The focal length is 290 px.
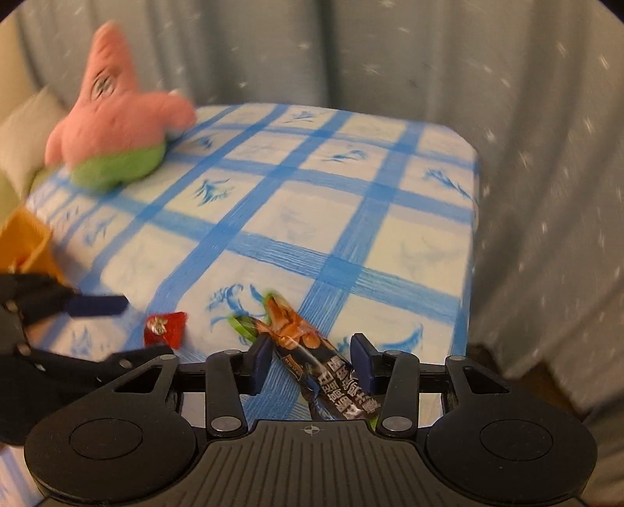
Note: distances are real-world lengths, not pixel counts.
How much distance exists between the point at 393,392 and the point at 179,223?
269 millimetres

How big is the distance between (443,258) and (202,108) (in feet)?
1.873

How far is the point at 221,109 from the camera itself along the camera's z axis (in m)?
0.502

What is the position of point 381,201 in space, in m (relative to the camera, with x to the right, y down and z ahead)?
(0.067, -0.065, 0.268)

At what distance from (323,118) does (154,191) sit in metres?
0.271

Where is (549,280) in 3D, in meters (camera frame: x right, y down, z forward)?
(0.571, 0.024, 0.529)

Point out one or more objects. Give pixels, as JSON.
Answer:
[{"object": "cushion", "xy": [27, 136]}]

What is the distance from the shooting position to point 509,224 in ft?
1.704

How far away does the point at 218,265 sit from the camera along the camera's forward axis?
0.234m

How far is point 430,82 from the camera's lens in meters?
0.371

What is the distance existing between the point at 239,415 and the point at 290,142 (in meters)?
0.366

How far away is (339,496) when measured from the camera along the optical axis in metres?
0.038

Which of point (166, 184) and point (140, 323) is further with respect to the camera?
point (166, 184)

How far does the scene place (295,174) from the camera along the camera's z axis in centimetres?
30.9

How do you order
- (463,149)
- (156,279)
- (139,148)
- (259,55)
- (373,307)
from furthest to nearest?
(259,55) > (463,149) > (139,148) > (156,279) > (373,307)

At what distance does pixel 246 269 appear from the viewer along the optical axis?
229 mm

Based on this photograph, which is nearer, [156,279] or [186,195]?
[156,279]

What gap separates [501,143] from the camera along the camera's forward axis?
37.6 cm
